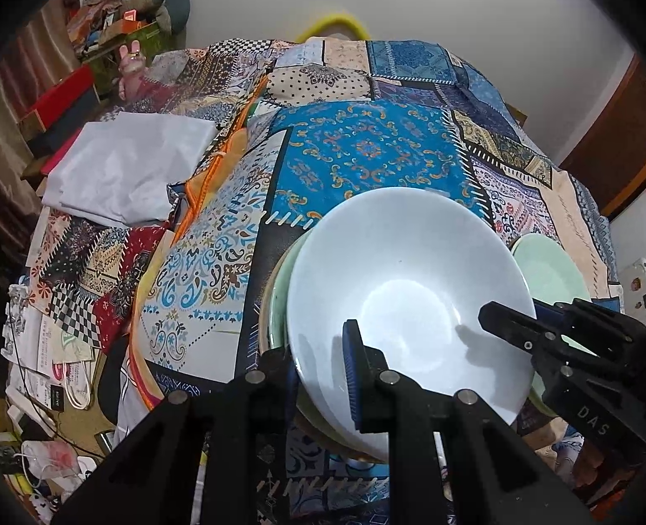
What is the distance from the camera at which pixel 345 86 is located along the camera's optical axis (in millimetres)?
461

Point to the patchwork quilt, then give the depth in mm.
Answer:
(364, 152), 266 mm

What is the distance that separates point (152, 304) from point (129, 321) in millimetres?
142

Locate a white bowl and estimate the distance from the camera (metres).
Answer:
[405, 311], 0.139 metres

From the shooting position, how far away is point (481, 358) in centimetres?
12.4

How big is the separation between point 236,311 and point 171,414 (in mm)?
110

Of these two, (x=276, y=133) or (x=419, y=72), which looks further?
(x=419, y=72)

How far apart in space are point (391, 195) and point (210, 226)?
16.1 centimetres

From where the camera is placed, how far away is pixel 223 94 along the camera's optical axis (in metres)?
0.560

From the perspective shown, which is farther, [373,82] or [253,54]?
[253,54]

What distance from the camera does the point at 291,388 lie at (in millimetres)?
79

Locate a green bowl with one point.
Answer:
(281,295)

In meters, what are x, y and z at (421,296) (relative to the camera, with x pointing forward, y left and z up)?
(0.145, -0.059, -0.020)

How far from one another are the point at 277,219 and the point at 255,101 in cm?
38.9

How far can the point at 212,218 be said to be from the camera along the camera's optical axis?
222mm

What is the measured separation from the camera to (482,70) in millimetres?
1055

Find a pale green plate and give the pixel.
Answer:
(547, 269)

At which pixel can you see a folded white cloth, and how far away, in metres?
(126, 169), 0.393 metres

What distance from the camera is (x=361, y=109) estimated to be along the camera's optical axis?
30.3 cm

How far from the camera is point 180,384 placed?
0.497 feet

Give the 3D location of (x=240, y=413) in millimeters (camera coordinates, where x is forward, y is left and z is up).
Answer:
(61, 23, -43)

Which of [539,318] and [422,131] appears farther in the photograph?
[422,131]
